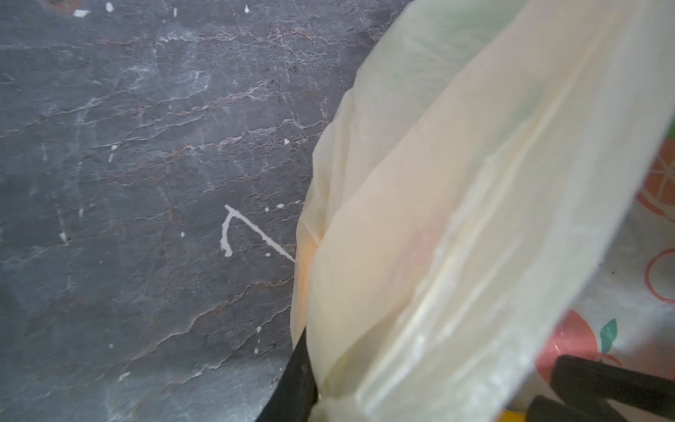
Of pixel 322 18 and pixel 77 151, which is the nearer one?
pixel 77 151

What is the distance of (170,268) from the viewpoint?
0.403ft

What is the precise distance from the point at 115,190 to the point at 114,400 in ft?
0.313

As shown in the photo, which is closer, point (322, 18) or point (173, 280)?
point (173, 280)

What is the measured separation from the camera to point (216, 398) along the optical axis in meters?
0.118

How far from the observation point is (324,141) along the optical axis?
0.142 m

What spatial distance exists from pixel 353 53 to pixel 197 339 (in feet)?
0.583

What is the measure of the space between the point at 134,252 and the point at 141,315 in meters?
0.030

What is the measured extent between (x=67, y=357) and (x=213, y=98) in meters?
0.139

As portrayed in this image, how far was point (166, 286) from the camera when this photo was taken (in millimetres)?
122

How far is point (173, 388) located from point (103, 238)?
0.079m

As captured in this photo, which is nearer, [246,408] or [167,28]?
[246,408]

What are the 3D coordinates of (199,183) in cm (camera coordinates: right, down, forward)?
(-7.5, -1.0, 13.0)

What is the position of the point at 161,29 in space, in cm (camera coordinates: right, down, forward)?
(-10.3, -9.5, 13.9)

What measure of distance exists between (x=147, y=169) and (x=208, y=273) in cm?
6.2

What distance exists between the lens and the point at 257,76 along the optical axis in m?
0.143

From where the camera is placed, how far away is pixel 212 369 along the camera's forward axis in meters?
0.119

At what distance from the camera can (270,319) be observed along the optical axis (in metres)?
0.126

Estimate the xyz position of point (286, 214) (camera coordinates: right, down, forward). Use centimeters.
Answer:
(-2.9, 0.6, 13.4)

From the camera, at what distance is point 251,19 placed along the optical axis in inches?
5.80

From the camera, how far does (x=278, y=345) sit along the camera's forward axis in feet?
0.410
